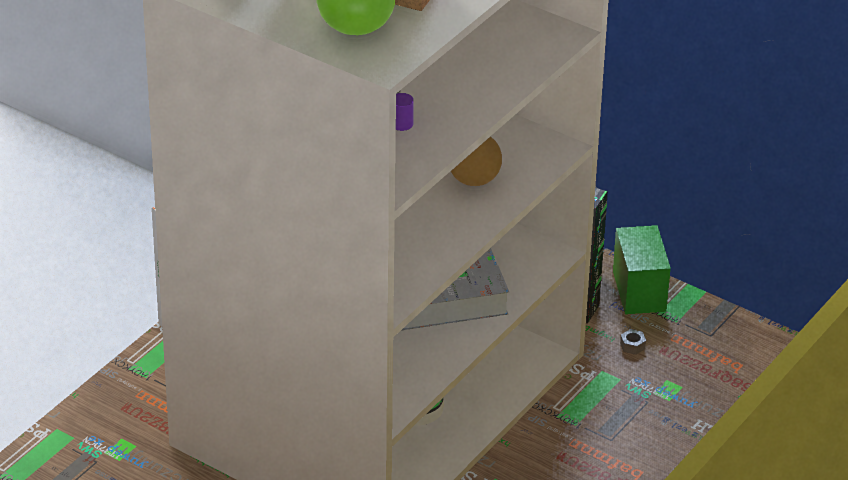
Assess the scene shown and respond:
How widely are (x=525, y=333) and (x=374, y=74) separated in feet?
2.255

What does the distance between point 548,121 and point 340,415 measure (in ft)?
1.329

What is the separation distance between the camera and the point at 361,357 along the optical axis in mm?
2639

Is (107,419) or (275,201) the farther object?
(107,419)

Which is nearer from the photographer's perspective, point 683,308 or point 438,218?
point 438,218

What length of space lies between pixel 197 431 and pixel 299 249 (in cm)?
34.7

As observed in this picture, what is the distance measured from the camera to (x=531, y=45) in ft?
8.962

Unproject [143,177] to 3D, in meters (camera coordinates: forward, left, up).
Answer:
(4.524, 0.474, 0.106)

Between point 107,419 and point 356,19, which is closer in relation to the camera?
point 356,19

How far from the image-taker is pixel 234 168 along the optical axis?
2.601 m

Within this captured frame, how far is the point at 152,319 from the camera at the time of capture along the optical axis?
4237mm

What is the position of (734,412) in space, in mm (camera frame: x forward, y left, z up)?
(2515, -292, -162)

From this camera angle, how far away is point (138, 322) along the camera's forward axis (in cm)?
423.0

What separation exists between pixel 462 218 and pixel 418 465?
0.986 feet

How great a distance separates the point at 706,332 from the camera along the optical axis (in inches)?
120.98

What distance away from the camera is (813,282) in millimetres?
3520

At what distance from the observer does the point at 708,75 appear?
3.441 m
